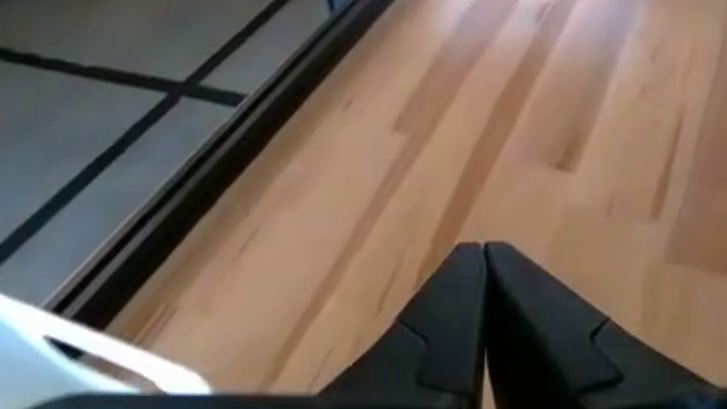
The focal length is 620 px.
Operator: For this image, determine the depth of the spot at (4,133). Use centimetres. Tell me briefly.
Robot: The distance from the camera to the spot at (4,133) is 215.9 centimetres.
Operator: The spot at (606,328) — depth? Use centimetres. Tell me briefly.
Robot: The spot at (606,328) is at a depth of 7.1 centimetres.
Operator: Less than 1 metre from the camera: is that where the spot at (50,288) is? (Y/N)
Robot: N.
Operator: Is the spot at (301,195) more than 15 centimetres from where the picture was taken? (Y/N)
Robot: Y.
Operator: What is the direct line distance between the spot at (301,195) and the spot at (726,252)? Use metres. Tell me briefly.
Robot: The Euclidean distance from the spot at (301,195) to the spot at (726,252) measures 0.216 metres.
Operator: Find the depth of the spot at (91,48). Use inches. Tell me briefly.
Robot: The distance from the camera to the spot at (91,48) is 97.6 inches.
